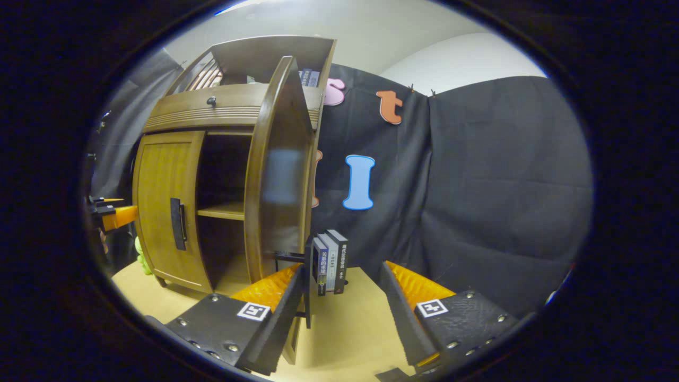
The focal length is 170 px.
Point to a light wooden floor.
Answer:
(350, 329)

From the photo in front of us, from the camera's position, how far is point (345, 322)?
1.301 ft

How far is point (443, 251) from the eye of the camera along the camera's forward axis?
76.9cm

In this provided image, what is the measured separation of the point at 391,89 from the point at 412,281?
1.191m

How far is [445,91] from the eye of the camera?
83.1 cm

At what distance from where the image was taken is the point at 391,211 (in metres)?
0.890

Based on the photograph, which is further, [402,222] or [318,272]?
[402,222]

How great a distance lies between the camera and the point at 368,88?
830 mm

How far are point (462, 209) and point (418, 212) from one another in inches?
11.02

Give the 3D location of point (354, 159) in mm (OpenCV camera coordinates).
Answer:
(71, -201, 834)

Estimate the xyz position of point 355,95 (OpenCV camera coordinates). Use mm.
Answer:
(86, -638, 807)

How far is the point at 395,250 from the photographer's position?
0.929 m

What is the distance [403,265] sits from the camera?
97.1 cm

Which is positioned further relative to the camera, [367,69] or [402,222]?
[367,69]

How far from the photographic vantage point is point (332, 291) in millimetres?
569

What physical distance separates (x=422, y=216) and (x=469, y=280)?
1.775 ft

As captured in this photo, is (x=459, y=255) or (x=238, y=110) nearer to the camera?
(x=238, y=110)

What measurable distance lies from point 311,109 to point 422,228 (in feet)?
3.070
